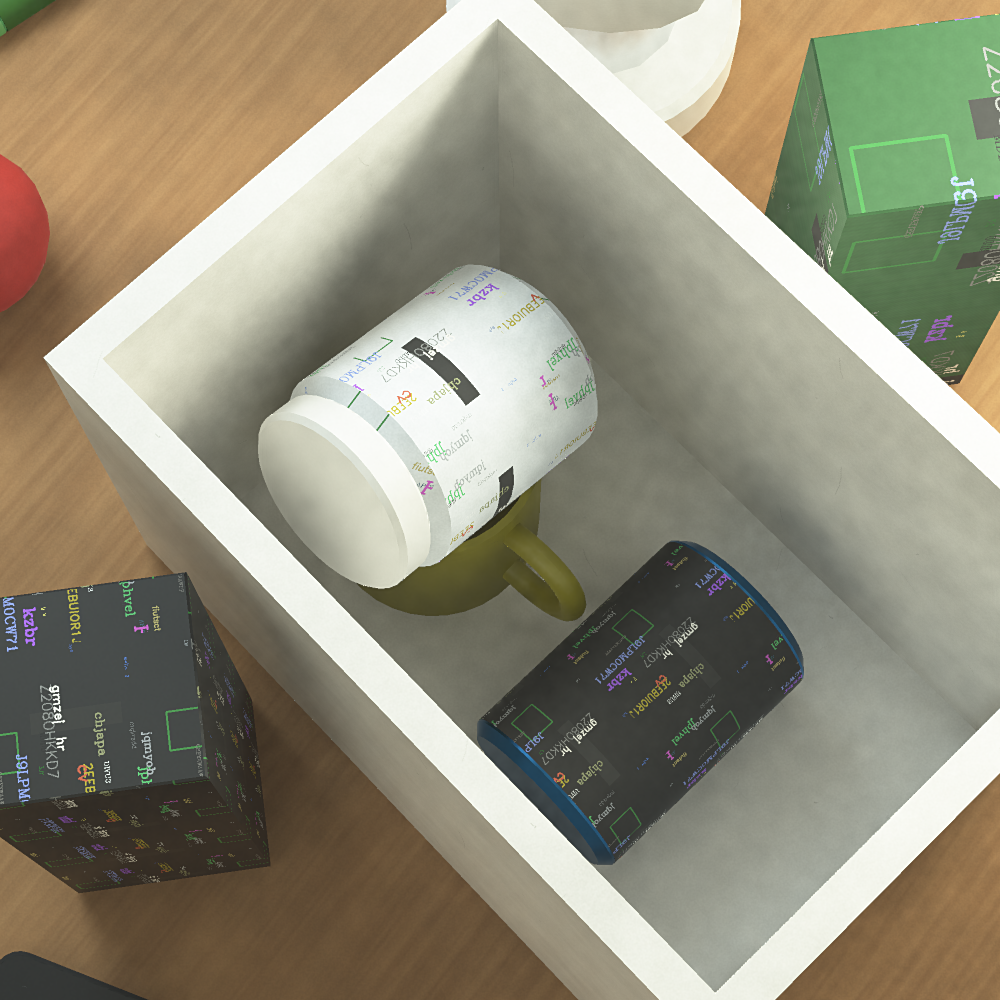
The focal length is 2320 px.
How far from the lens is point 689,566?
2.854 ft

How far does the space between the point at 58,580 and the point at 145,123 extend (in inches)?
8.09

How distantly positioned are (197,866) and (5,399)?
219 millimetres

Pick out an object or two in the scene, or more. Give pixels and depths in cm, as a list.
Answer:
- box [902,179]: 77.9 cm
- can [642,699]: 84.9 cm

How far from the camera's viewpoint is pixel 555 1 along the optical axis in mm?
882

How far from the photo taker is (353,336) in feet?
2.958

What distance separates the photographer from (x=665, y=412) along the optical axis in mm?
940

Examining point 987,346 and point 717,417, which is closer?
point 717,417

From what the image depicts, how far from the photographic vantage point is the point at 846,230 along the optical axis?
30.95 inches

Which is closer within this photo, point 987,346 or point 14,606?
point 14,606

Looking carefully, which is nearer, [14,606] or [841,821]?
[14,606]

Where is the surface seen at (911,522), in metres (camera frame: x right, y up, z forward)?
(0.143, -0.008, 0.807)

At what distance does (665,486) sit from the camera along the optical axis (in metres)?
0.950

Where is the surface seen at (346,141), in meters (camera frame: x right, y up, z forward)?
(-0.050, 0.117, 0.757)

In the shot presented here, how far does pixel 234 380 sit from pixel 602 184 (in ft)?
0.496

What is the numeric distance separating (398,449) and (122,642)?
0.366ft

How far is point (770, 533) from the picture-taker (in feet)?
3.097

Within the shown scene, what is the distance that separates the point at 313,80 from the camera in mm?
1007
